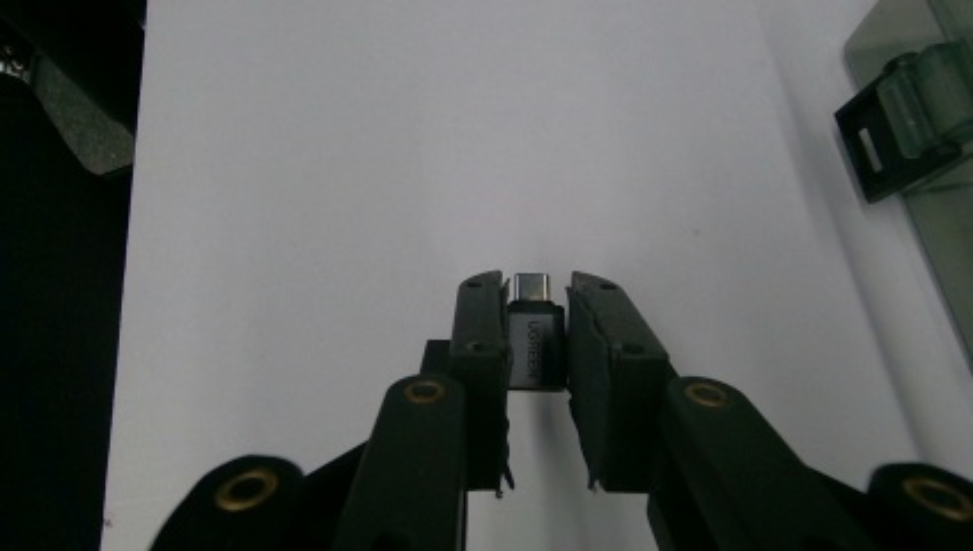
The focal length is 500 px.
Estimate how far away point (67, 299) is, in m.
0.179
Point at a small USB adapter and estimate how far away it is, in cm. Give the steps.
Position in the image: (535, 315)
Endpoints: (534, 273), (538, 388)
Apparent span = √((538 - 534)² + (388 - 273)²) = 115 px
Actual span ≈ 2.2 cm
Distance = focal length · actual span / apparent span = 500 · 2.2 / 115 = 9.6 cm
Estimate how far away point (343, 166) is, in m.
0.157
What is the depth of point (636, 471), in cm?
7.1
